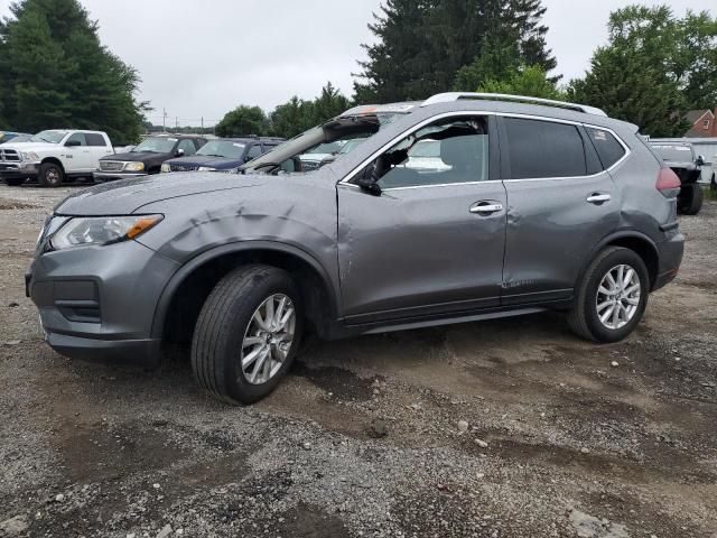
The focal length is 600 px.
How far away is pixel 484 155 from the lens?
394 cm

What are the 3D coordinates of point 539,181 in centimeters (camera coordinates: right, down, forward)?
(123, -60, 410)

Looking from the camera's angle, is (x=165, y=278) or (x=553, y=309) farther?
(x=553, y=309)

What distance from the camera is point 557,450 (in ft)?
9.84

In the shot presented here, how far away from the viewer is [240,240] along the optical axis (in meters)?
3.11

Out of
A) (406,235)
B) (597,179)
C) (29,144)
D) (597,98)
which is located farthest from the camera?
(597,98)

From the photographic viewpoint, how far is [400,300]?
3.61 m

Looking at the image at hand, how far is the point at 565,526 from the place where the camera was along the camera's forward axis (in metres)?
2.39

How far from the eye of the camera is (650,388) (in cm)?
385

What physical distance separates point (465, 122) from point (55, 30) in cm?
5085

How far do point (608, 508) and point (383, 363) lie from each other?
180cm

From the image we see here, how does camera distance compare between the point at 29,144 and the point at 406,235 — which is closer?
the point at 406,235

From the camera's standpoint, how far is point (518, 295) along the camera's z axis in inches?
161

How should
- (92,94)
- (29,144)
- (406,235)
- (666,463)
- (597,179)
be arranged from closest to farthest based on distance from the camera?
(666,463) < (406,235) < (597,179) < (29,144) < (92,94)

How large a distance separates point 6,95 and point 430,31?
102 ft

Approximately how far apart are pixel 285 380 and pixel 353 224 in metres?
1.05

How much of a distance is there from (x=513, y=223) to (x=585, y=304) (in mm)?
985

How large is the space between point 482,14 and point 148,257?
151 feet

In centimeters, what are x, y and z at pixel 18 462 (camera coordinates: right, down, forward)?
(-152, 87, 271)

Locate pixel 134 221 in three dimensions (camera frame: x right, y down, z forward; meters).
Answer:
(-1.10, -0.23, 2.97)

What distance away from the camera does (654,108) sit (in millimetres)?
24172

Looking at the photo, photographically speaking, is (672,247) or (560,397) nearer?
(560,397)

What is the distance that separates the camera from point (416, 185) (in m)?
3.65
